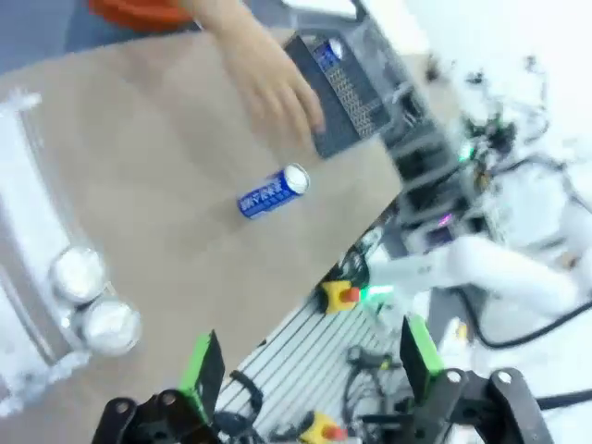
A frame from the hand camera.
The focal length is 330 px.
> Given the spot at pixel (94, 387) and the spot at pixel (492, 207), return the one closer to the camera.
the spot at pixel (94, 387)
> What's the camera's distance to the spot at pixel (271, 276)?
601 millimetres
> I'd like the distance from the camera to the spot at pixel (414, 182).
2684 millimetres
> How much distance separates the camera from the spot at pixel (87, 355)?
342 millimetres
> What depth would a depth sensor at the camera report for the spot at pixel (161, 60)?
533 millimetres
